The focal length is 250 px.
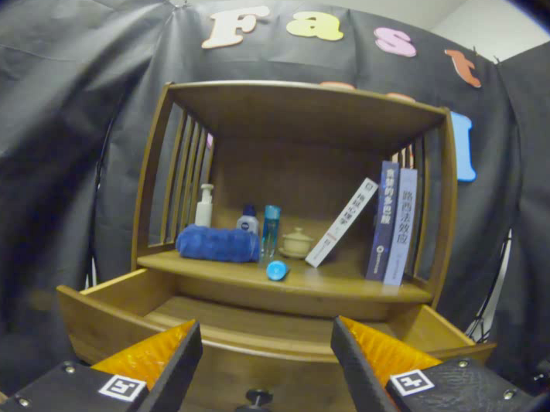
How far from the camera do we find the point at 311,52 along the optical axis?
2.597 ft

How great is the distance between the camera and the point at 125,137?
73.3 centimetres

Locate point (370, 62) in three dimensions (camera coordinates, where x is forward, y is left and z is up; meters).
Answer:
(0.777, -0.370, 0.648)

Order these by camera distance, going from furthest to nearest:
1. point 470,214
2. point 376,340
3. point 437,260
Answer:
1. point 470,214
2. point 437,260
3. point 376,340

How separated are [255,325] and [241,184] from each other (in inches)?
18.47

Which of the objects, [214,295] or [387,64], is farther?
[387,64]

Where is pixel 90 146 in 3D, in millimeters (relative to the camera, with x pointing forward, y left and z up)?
(630, 578, 234)

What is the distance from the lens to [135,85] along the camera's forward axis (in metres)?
0.749

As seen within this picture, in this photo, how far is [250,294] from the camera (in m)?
0.550

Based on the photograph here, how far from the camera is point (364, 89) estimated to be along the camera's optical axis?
770 mm

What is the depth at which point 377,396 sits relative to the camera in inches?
2.33

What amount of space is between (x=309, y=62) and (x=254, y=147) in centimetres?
44.3

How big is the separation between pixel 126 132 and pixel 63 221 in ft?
1.314

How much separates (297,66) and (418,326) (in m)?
0.955

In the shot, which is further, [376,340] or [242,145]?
[242,145]

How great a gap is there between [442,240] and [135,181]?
85.8 centimetres

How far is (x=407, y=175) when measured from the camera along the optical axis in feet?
1.505

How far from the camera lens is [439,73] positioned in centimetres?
75.1

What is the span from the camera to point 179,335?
111 mm

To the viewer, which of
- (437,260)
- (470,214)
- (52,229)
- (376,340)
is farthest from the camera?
(470,214)

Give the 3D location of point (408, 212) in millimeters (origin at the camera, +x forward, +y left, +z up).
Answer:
(451, -264, -11)

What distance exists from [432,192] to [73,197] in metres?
1.156

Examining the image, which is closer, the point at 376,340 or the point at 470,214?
the point at 376,340
